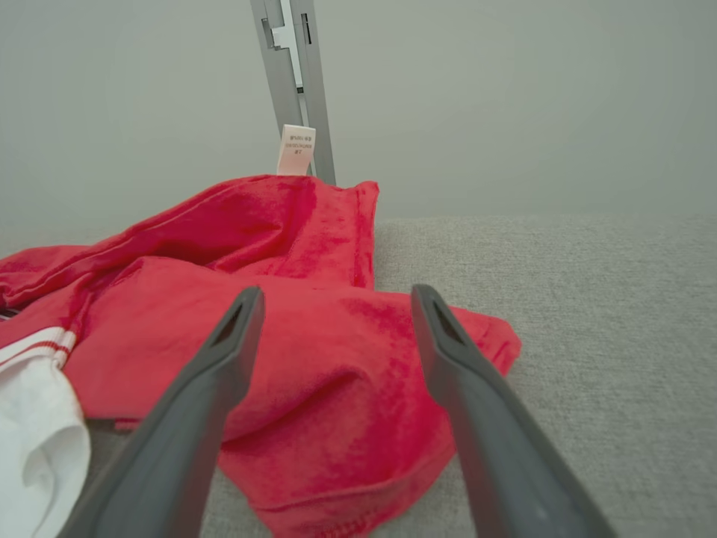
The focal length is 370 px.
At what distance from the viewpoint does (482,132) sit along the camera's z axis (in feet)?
1.724

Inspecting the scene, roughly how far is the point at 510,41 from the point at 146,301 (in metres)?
0.501

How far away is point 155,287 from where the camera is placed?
16.8cm

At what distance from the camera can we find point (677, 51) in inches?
17.41

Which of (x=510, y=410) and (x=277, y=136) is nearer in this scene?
(x=510, y=410)

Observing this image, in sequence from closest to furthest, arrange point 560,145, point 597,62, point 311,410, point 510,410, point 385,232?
point 510,410, point 311,410, point 385,232, point 597,62, point 560,145

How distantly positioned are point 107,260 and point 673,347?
27.6cm

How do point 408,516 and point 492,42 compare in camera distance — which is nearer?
point 408,516

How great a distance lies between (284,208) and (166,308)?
0.352 feet

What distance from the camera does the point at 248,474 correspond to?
0.114 metres

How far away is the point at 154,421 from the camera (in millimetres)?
63

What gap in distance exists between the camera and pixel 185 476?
5.9 centimetres

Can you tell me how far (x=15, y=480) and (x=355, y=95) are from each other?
524 millimetres

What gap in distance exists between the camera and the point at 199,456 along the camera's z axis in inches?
2.52

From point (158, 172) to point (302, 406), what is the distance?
0.644 m

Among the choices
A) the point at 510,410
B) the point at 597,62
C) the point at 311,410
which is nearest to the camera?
the point at 510,410

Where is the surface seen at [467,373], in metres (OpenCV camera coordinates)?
(0.022, 0.022, 0.079)

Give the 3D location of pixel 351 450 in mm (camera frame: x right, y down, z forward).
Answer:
(-2, 54, 111)

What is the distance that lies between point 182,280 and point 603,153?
1.861 ft

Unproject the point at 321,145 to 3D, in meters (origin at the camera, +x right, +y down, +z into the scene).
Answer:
(-0.056, -0.189, 0.565)

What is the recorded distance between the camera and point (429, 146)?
54.6cm

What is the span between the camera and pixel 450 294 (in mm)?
203
